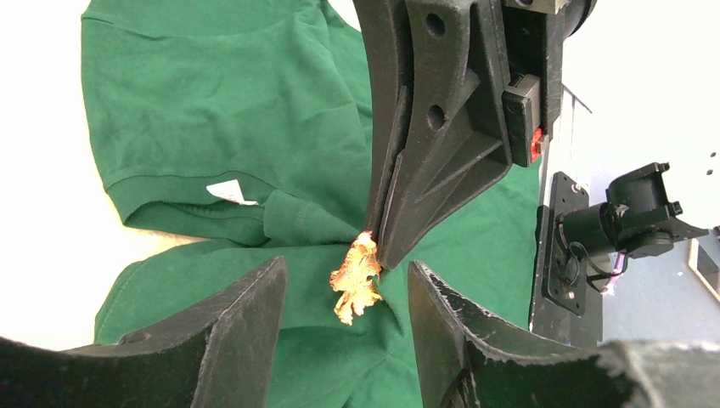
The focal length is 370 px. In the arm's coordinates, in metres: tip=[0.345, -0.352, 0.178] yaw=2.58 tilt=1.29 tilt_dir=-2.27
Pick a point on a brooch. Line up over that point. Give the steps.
Brooch: at (357, 278)
Going straight down, the gripper lands at: (331, 274)
Offset right in the image ≈ 0.015 m
Offset up in the image ≈ 0.001 m
Image right, in the arm's axes = (cos(yaw), sin(yaw)) = (cos(2.58), sin(2.58)) = (-0.846, 0.533)
Image up, in the arm's axes = (-sin(yaw), cos(yaw)) = (-0.533, -0.846)
Move = offset right * image right + offset up * image up = 0.015 * (-0.846, 0.533) + 0.001 * (-0.533, -0.846) = (-0.013, 0.007) m
Goal = tip + move = (0.345, -0.352) + (-0.013, 0.007) = (0.332, -0.345) m
Distance to move = sqrt((-0.013)^2 + 0.007^2) = 0.015 m
Lined up before moving (within 0.02 m)? 0.015 < 0.02, so yes
